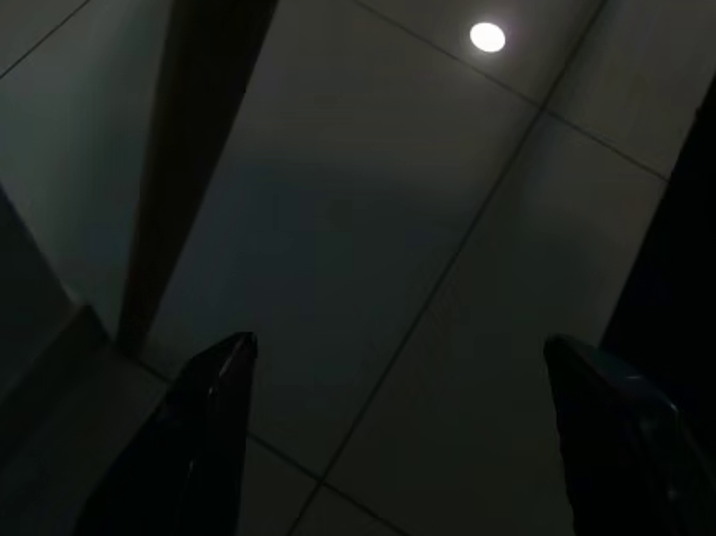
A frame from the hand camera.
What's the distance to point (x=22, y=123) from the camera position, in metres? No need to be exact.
It's roughly 0.85 metres from the lens.
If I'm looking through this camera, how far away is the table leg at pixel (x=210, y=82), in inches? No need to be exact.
Close to 15 inches.
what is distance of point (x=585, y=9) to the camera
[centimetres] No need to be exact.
That's 106 centimetres.
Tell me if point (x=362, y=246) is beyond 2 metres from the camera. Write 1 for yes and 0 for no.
0
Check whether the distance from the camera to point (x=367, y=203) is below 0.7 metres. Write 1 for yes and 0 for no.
0
